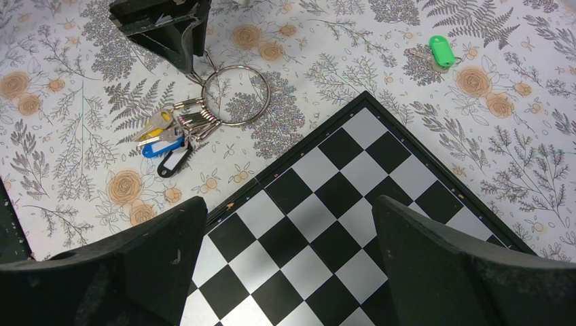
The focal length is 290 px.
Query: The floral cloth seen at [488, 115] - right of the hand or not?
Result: yes
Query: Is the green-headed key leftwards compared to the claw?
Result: no
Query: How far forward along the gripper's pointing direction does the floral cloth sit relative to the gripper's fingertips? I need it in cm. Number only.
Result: 18.2
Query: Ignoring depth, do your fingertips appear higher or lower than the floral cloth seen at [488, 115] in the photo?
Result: lower
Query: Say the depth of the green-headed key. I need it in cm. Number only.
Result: 35.6
